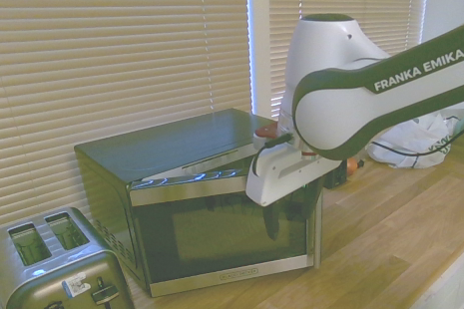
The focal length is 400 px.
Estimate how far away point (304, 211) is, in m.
0.713
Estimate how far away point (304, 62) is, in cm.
49.9
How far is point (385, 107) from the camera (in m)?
0.379
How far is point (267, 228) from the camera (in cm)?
65.3
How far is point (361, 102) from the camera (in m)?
0.388
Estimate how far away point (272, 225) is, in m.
0.636
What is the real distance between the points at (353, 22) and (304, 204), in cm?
32.9
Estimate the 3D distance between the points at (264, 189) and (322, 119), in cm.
17.7
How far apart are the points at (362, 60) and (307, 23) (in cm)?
8.2
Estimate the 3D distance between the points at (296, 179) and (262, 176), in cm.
7.6
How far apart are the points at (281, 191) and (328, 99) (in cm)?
21.7
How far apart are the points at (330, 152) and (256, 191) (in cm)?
16.7
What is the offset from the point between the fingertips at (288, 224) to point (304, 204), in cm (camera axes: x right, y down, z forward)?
2.8, -3.4, 1.6
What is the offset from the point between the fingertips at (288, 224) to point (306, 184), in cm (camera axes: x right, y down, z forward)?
3.1, -7.0, -0.4
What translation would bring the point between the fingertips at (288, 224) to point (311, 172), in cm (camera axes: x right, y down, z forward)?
3.6, -9.0, -6.6
